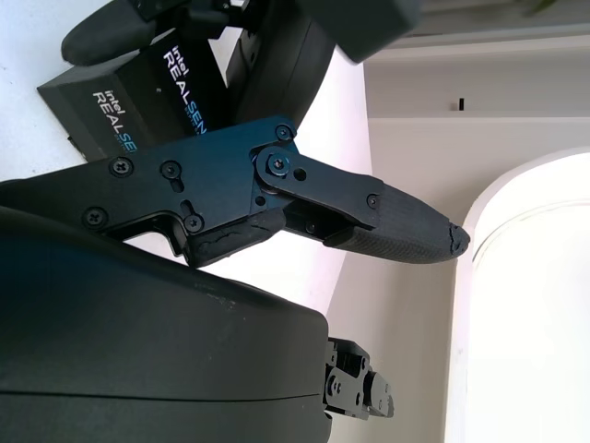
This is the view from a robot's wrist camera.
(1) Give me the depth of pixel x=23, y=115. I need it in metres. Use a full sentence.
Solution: Pixel x=23, y=115 appears at a camera distance of 0.17 metres.
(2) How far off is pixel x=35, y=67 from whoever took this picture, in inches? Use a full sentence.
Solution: The camera is separated from pixel x=35, y=67 by 7 inches.
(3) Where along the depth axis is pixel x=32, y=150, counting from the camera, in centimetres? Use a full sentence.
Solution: Looking through the camera, pixel x=32, y=150 is about 17 centimetres away.
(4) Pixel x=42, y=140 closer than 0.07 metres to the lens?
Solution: No.
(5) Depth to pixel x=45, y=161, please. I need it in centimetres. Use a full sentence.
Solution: The depth of pixel x=45, y=161 is 18 centimetres.
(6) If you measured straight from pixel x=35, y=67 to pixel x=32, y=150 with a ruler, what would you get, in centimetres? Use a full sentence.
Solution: The distance from pixel x=35, y=67 to pixel x=32, y=150 is 4 centimetres.
